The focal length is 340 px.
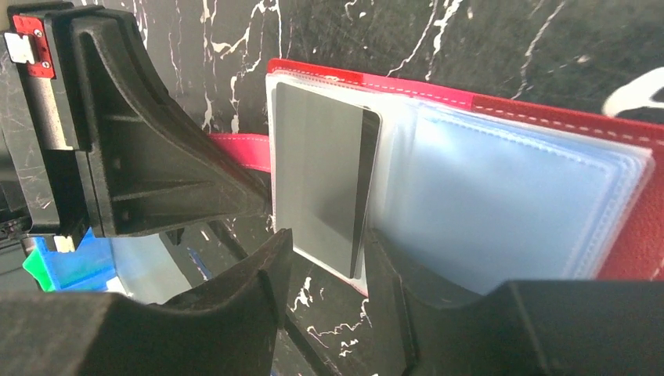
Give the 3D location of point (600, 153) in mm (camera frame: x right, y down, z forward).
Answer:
(69, -10, 86)

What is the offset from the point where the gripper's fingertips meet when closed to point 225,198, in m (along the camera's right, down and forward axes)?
(-0.059, -0.015, 0.043)

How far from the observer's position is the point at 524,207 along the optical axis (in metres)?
0.102

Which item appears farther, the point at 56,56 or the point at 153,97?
the point at 153,97

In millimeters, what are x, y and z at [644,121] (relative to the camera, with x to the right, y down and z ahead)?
(74, -17, 80)

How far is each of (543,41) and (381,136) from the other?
58mm

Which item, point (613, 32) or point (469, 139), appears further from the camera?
point (469, 139)

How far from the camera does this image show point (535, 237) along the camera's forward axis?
102 mm

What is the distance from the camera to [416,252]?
0.134m

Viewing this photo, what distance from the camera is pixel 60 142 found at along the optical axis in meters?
0.134

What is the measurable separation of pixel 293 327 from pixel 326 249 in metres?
0.103

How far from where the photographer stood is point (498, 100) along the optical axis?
0.100 m

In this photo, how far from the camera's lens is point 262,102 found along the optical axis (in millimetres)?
186

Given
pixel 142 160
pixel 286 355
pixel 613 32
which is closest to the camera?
pixel 613 32

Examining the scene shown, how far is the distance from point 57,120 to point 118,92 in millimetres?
26

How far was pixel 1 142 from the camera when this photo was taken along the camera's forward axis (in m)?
0.135

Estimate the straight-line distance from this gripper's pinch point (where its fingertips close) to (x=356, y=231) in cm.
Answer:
1.4

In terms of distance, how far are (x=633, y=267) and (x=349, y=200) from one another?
0.096 metres

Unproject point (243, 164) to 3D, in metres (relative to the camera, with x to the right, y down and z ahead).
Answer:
(-0.052, -0.016, 0.199)

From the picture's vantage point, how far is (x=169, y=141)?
0.520 ft

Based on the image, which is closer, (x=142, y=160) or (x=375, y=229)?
(x=375, y=229)

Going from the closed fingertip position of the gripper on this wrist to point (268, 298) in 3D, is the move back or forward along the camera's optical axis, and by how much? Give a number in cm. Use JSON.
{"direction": "back", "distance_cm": 5.8}

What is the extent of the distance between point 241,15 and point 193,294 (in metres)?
0.153

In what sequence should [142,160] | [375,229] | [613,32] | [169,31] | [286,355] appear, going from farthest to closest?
1. [286,355]
2. [169,31]
3. [142,160]
4. [375,229]
5. [613,32]

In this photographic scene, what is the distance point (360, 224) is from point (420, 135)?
50 millimetres

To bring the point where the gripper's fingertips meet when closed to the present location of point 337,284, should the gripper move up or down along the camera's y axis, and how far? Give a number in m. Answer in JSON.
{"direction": "down", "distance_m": 0.032}

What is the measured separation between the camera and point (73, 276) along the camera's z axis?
70.5cm
